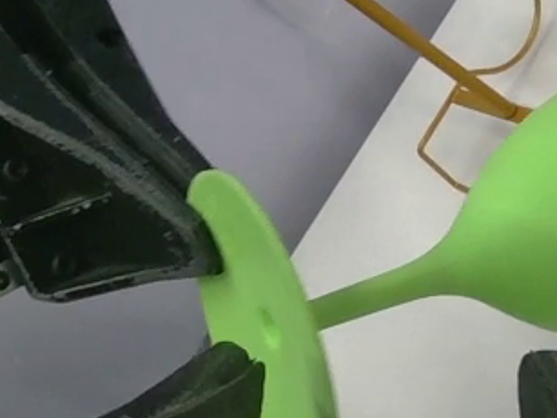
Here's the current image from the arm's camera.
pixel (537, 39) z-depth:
24 inches
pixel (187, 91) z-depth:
30 inches
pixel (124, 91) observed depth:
9 inches
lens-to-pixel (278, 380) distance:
7 inches
